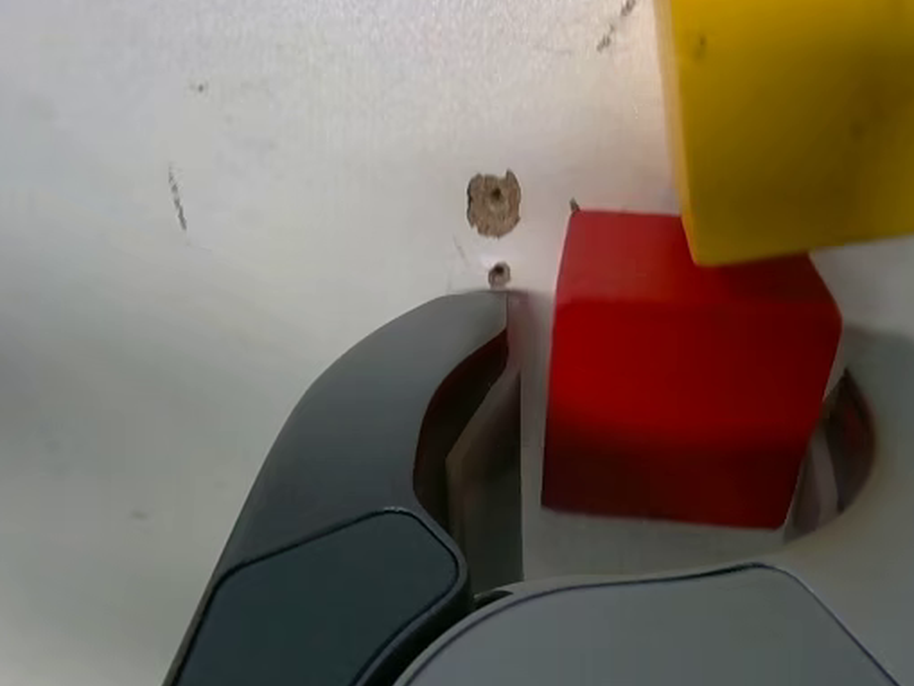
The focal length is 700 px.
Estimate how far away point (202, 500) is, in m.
0.185
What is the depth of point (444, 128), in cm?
12.7
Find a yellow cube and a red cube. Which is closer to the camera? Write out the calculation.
Yellow cube: pixel (850, 96), depth ≈ 7.9 cm
Red cube: pixel (679, 379), depth ≈ 10.0 cm
Depths: 7.9 < 10.0
Closer: yellow cube
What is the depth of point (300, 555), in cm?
7.3
